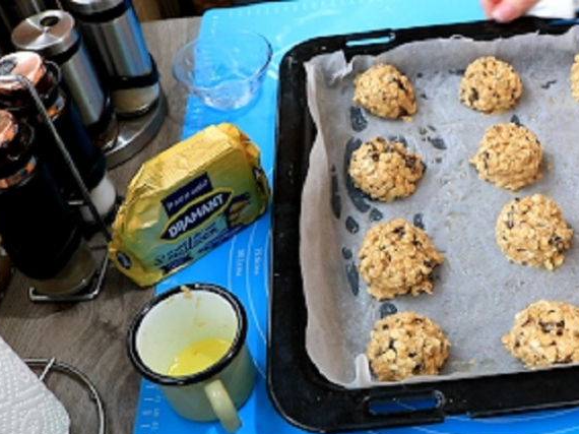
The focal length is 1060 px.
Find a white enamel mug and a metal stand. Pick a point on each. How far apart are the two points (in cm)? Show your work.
White enamel mug: at (184, 331), depth ~ 77.2 cm
Metal stand: at (76, 178), depth ~ 81.0 cm
Gap in the image plane ~ 14.4 cm
Depth gap = 81.0 - 77.2 = 3.8 cm
Distance = sqrt(gap in the image plane**2 + depth gap**2) = sqrt(14.4**2 + 3.8**2) = 14.9 cm
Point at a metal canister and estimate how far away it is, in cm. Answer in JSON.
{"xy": [22, 201], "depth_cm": 74.4}
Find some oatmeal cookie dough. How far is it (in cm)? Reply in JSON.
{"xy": [552, 334], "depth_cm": 80.3}
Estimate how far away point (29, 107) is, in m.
0.772
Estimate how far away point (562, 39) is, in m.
1.015
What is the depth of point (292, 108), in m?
0.949
